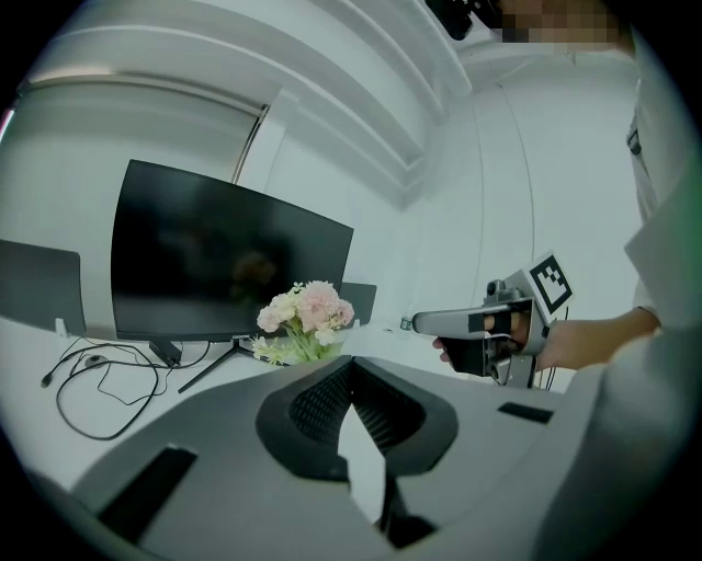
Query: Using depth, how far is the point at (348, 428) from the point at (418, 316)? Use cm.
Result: 30.3 cm.
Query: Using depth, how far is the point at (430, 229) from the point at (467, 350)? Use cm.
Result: 103.7 cm.
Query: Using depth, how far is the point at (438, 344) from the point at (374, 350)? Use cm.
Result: 52.6 cm.
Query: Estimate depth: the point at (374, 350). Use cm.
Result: 66.3 cm.
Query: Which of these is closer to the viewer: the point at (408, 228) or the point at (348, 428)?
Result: The point at (348, 428).
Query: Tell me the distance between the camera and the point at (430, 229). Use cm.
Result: 103.3 cm.
